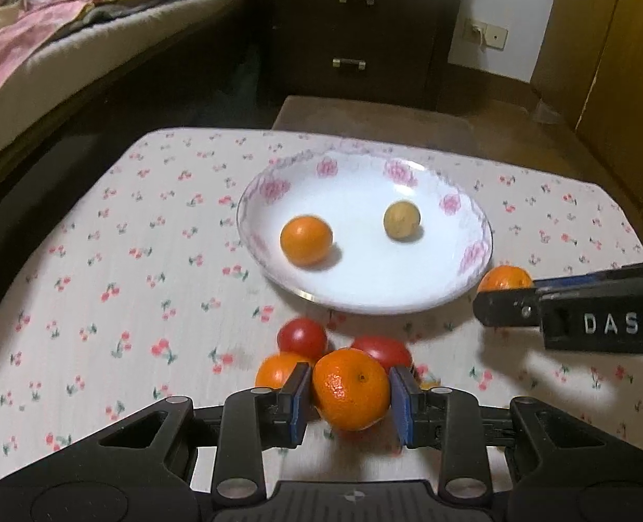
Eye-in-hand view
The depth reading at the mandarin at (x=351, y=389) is 14 cm.
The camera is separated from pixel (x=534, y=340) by 24 cm.
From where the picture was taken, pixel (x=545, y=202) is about 36 cm away.
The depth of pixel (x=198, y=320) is 24 cm.
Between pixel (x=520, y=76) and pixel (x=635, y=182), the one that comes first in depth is pixel (x=635, y=182).
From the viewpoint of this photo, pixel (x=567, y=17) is 94 cm away.
